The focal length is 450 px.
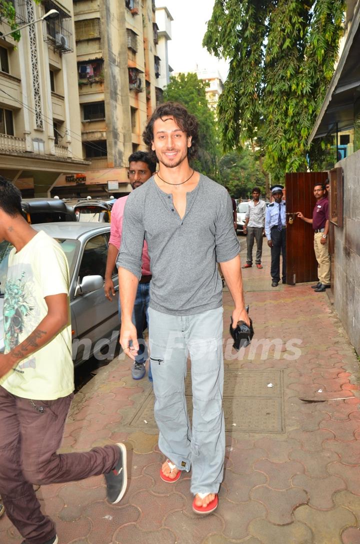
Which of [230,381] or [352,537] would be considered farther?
[230,381]

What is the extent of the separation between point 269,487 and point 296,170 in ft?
33.5

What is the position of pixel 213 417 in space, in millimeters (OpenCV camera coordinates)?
(188, 811, 2500)

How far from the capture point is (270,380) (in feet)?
14.2

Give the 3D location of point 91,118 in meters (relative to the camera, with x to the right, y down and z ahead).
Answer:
(-6.48, -11.21, 32.78)

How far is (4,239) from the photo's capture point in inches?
83.9

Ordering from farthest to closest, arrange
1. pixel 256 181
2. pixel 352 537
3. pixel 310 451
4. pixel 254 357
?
pixel 256 181 > pixel 254 357 > pixel 310 451 > pixel 352 537

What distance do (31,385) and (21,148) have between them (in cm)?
2043

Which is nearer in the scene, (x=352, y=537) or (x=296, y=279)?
(x=352, y=537)

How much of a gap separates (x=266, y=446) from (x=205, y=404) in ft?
3.21

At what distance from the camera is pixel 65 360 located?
2150mm

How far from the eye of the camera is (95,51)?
3180cm

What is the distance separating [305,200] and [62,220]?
5096mm

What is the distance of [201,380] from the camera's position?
98.3 inches

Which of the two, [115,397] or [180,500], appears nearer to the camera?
[180,500]

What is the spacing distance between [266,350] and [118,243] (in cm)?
228

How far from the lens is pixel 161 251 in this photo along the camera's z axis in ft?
8.09

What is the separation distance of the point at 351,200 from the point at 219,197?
3.03m

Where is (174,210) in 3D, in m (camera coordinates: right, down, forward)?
(-0.03, -0.33, 2.44)

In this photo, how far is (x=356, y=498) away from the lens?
2.58m

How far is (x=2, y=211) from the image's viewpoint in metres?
2.05

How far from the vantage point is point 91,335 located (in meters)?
4.92

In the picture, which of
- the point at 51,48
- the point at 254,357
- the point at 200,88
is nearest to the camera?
the point at 254,357
